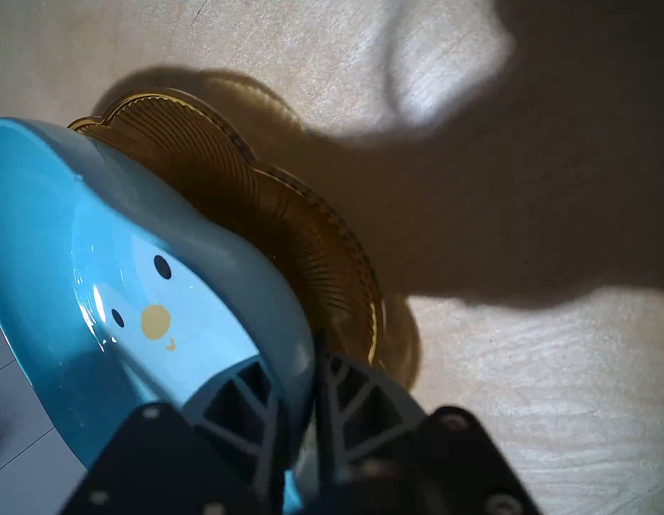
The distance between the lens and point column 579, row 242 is 110 mm.
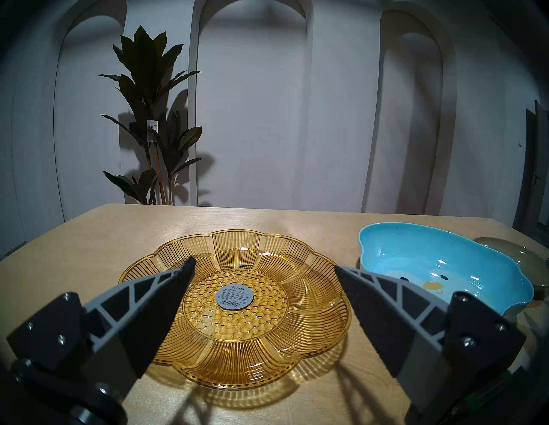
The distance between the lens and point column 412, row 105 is 1574 mm.
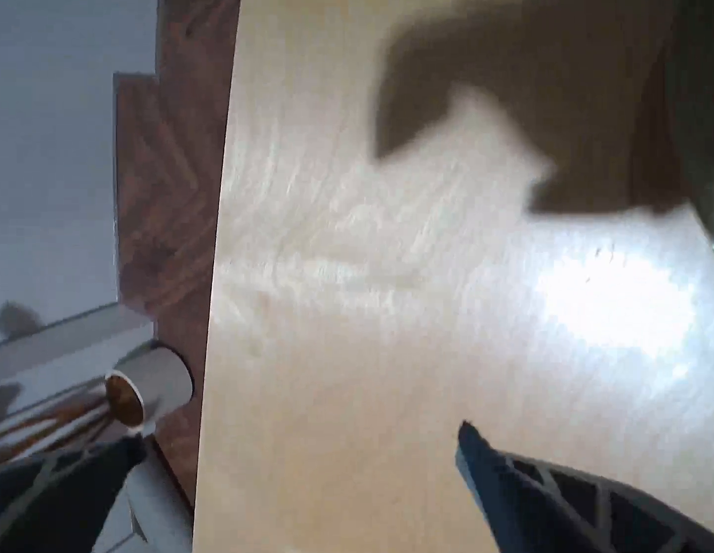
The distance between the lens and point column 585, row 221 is 218 mm.
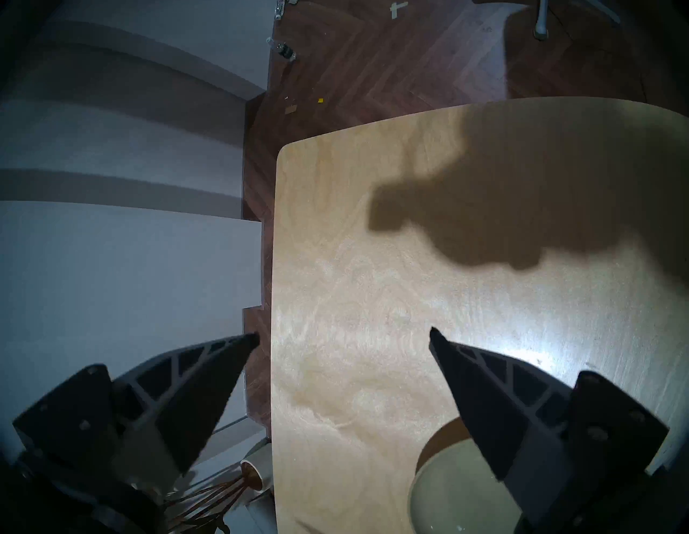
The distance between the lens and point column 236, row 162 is 1549 mm.
